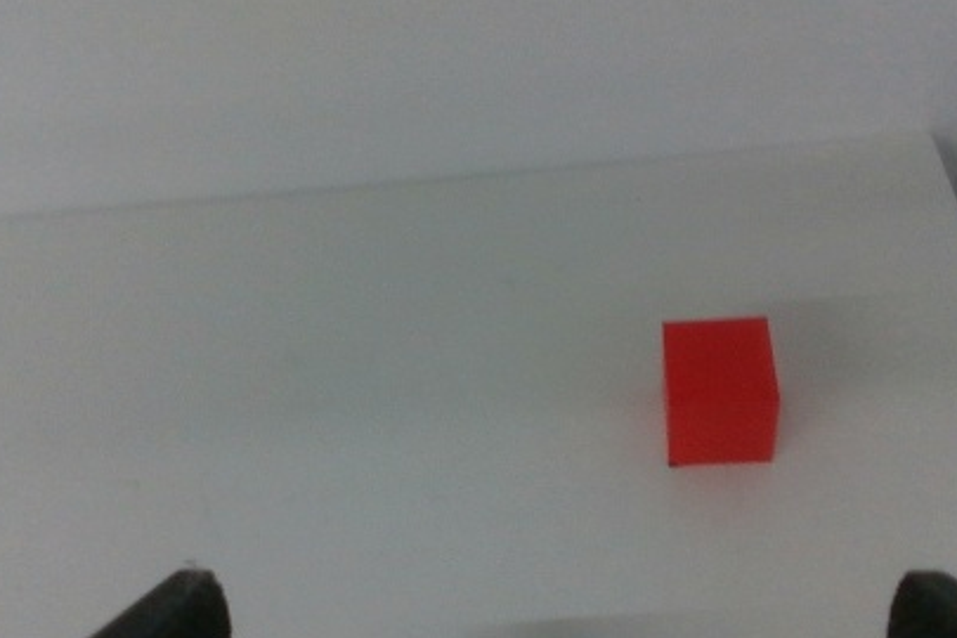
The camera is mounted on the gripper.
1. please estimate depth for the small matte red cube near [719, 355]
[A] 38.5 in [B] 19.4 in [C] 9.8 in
B
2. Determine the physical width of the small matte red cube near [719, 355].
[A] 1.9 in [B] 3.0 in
A
